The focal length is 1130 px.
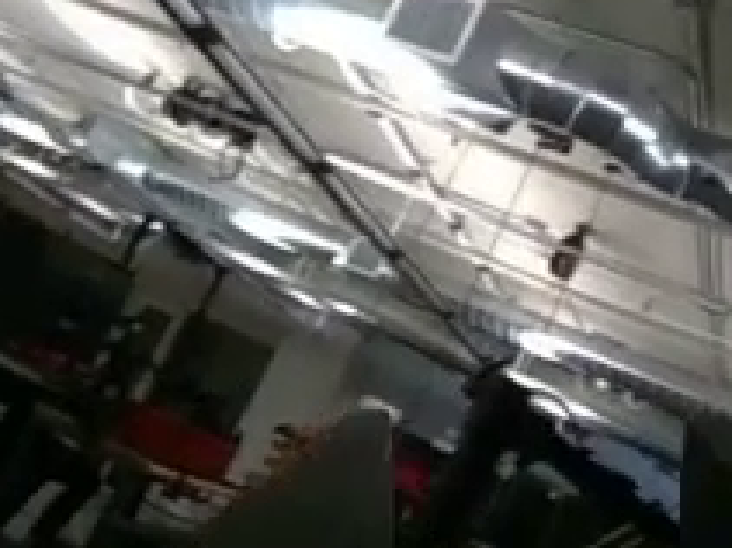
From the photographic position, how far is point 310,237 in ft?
15.782

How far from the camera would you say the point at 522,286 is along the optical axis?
4.917 metres

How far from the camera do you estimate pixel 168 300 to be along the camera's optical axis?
4.719m

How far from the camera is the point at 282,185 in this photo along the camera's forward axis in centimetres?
491.7

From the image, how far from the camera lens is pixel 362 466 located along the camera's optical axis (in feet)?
0.298

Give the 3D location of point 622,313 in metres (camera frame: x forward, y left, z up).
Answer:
(4.930, -1.143, -0.177)

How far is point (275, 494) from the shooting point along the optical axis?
85 mm

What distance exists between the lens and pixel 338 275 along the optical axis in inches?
194.18

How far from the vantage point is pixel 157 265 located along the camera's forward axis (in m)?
4.754

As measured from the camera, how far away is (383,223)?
4.905 meters
